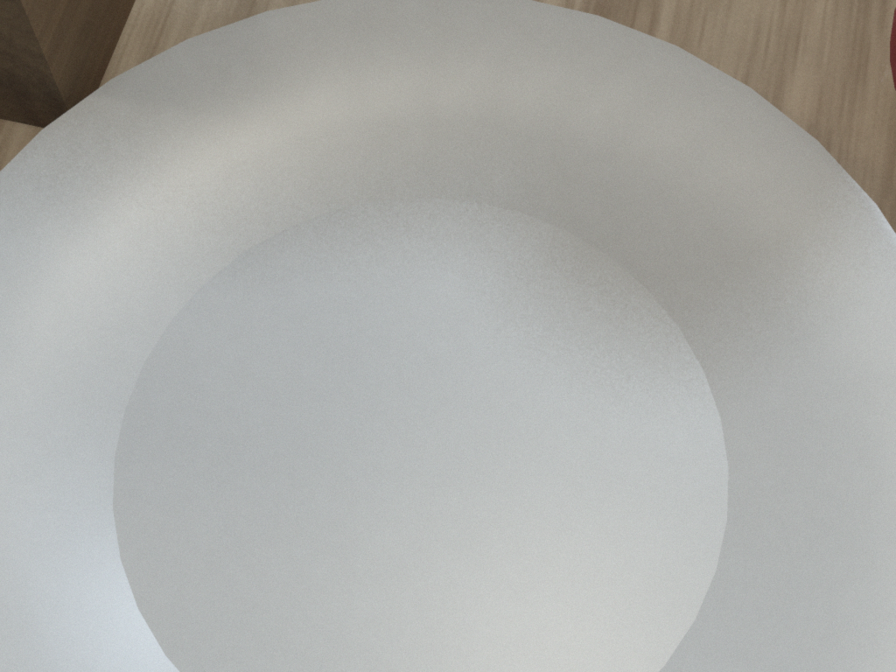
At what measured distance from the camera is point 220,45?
12.83 inches

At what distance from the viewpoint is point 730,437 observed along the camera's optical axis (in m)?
0.299

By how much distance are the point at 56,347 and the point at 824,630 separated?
0.164m

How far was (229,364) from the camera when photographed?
307mm

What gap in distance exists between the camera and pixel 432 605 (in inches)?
11.20

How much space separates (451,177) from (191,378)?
0.073 metres

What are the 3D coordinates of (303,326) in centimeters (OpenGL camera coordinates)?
(-3.1, 0.2, -31.1)

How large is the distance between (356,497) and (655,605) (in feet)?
0.208

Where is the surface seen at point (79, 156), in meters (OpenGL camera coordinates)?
(-0.080, 0.039, -0.316)

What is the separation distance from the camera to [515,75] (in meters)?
0.327

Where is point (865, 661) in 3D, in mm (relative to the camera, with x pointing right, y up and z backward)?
(78, -60, -269)

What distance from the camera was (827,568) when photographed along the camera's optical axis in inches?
11.03

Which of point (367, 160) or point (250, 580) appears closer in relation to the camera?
point (250, 580)

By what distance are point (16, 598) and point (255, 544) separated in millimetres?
47

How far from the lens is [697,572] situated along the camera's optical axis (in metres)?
0.287

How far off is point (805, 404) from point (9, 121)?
0.628 feet

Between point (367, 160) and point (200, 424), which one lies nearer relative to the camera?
point (200, 424)

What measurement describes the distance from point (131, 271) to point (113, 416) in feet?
0.105

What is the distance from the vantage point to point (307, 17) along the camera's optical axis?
0.329 metres

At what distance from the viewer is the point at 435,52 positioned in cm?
32.8
